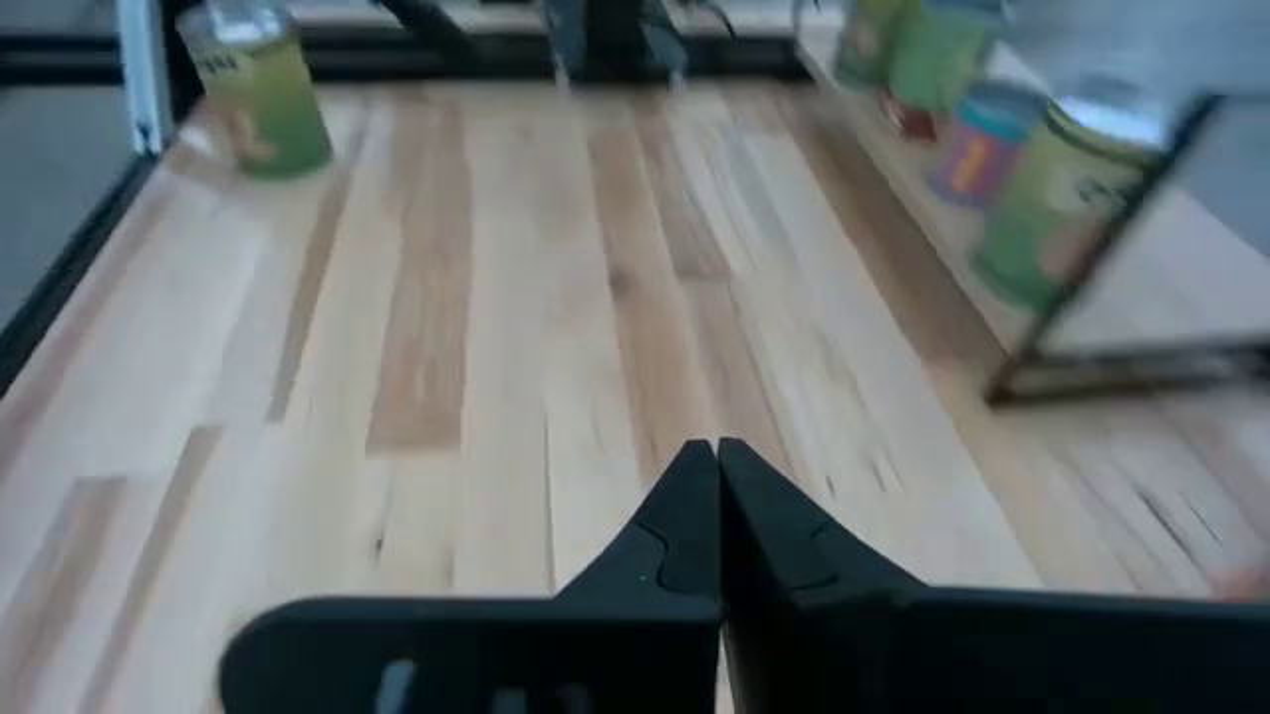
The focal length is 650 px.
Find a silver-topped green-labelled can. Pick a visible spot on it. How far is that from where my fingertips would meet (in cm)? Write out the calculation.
Where the fingertips would meet: at (704, 471), depth ≈ 10.9 cm
Silver-topped green-labelled can: at (241, 36), depth ≈ 40.6 cm
Forward = object depth − fingertip depth = 40.6 − 10.9 = 29.7 cm
Right of the fingertips ≈ -26.5 cm
Down from the fingertips ≈ -22.5 cm
Straight-line distance = √(forward² + right² + down²) = √(29.7² + (-26.5)² + (-22.5)²) = 45.7 cm
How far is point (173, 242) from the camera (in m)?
0.423
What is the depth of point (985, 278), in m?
0.361
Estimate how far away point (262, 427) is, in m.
0.330
